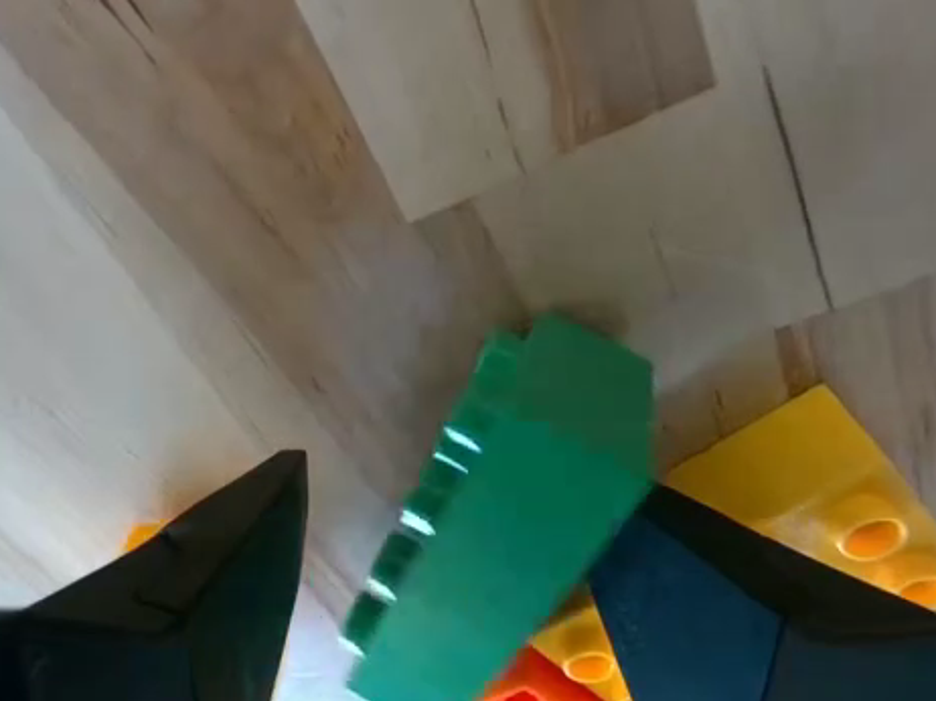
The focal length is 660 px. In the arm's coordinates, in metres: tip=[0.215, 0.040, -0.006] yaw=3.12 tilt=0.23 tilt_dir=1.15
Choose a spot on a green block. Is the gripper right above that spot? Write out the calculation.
Green block: pixel (519, 517)
Going straight down, the gripper lands at: (452, 485)
Gap right in the picture ≈ 0.009 m
Gap up in the picture ≈ 0.011 m (measured in the arm's xy plane; from this camera angle, the point appears below the landing spot)
Picture right, in the arm's axes = (cos(yaw), sin(yaw)) = (cos(3.12), sin(3.12)) = (-1.000, 0.022)
Picture up, in the arm's axes = (-sin(yaw), cos(yaw)) = (-0.022, -1.000)
Move = gap right × picture right + gap up × picture up = 0.009 × (-1.000, 0.022) + 0.011 × (-0.022, -1.000) = (-0.009, -0.011) m
Target = tip + move = (0.215, 0.040) + (-0.009, -0.011) = (0.206, 0.029) m
Distance to move = √((-0.009)² + (-0.011)²) = 0.014 m
Lined up (within 0.02 m)? 0.014 < 0.02, so yes
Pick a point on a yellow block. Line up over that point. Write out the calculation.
Yellow block: pixel (823, 497)
Going straight down, the gripper lands at: (452, 485)
Gap right in the picture ≈ 0.056 m
Gap up in the picture ≈ 0.006 m
Picture right, in the arm's axes = (cos(yaw), sin(yaw)) = (cos(3.12), sin(3.12)) = (-1.000, 0.022)
Picture up, in the arm's axes = (-sin(yaw), cos(yaw)) = (-0.022, -1.000)
Move = gap right × picture right + gap up × picture up = 0.056 × (-1.000, 0.022) + 0.006 × (-0.022, -1.000) = (-0.056, -0.005) m
Target = tip + move = (0.215, 0.040) + (-0.056, -0.005) = (0.159, 0.035) m
Distance to move = √((-0.056)² + (-0.005)²) = 0.056 m
Lined up before the move (within 0.02 m)? 0.056 ≥ 0.02, so no
